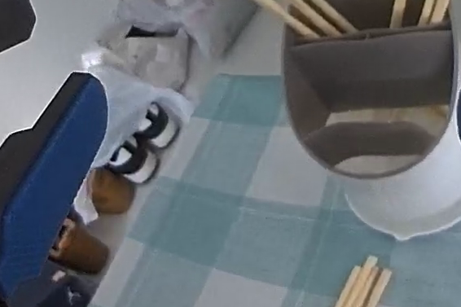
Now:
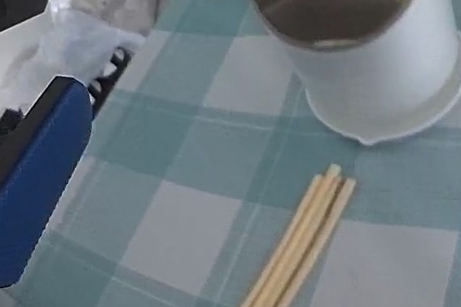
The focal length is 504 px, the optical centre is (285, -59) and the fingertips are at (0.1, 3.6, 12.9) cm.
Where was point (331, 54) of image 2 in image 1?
[371, 180]
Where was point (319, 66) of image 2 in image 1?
[359, 186]
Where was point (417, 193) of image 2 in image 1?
[447, 282]
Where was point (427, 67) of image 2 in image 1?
[458, 172]
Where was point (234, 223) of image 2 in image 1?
out of view
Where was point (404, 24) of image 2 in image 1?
[438, 148]
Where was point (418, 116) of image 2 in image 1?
[448, 214]
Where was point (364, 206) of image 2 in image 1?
[399, 293]
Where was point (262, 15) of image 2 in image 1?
[301, 140]
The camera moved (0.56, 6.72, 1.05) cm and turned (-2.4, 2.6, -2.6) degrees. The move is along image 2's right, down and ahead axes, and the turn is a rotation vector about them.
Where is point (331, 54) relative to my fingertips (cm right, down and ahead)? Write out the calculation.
In image 1: (371, 180)
Lens distortion: too large to triangulate
Depth by eye ≈ 25.3 cm
Right of the camera ≈ 2.4 cm
Down from the camera ≈ 5.8 cm
Offset = (right, down, depth) − fingertips = (2.4, 5.8, 25.3) − (0.1, 3.6, 12.9) = (2.3, 2.2, 12.4) cm
Between the fingers? no
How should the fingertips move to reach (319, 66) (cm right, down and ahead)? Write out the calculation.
In image 1: (359, 186)
Lens distortion: too large to triangulate
Depth by eye ≈ 26.5 cm
Right of the camera = (x − centre x) × depth / focal length = (319 − 285) × 26.5 / 504 = 1.8 cm
Down from the camera = (y − centre y) × depth / focal length = (66 − (-59)) × 26.5 / 504 = 6.6 cm
Offset = (right, down, depth) − fingertips = (1.8, 6.6, 26.5) − (0.1, 3.6, 12.9) = (1.7, 3.0, 13.6) cm
Between the fingers? no
